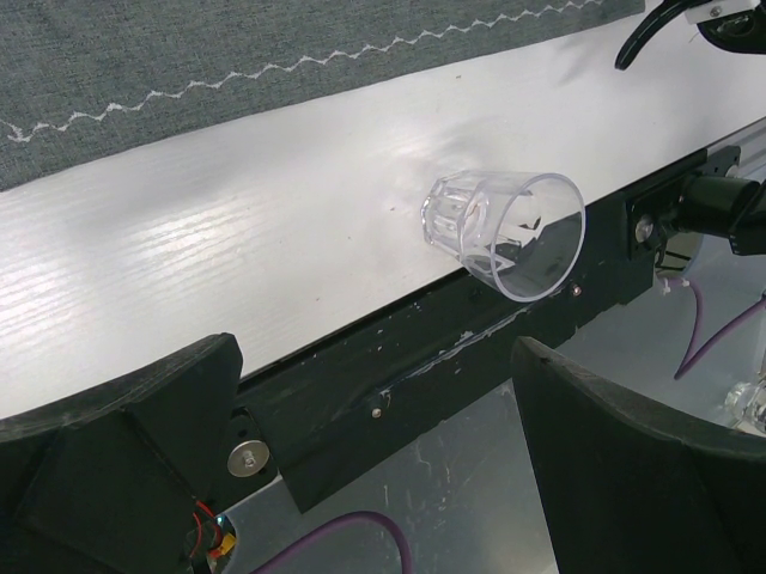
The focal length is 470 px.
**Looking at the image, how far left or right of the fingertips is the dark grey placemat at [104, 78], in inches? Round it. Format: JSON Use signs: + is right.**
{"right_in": -5}

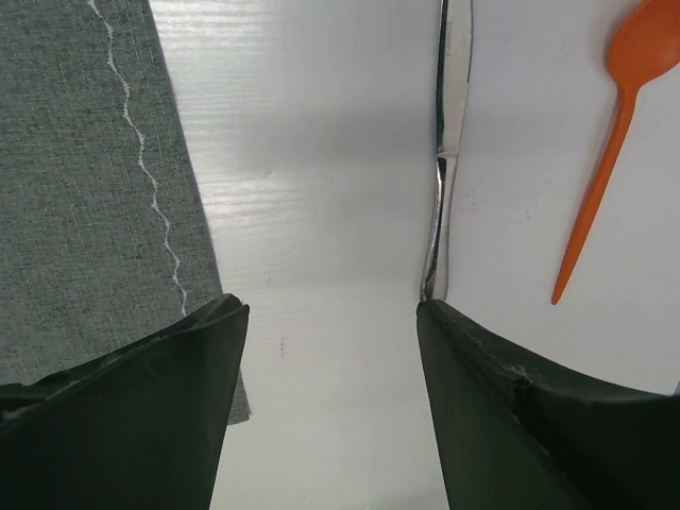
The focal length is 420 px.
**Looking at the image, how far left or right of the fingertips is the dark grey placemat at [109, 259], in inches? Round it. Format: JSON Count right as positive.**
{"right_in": -5}

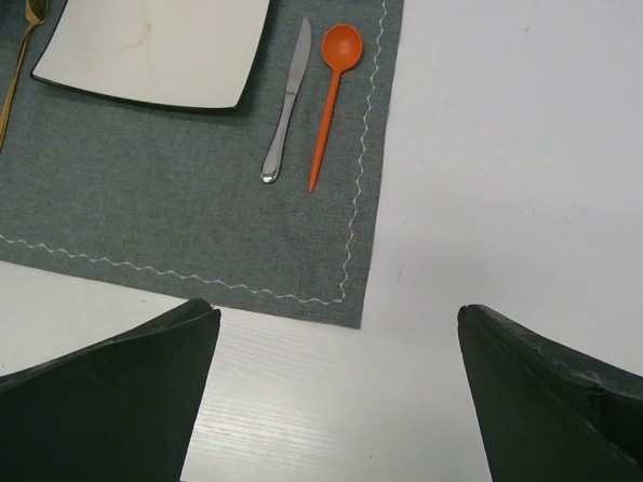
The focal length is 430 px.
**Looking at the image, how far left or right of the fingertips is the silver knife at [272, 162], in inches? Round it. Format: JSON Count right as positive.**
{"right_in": -3}

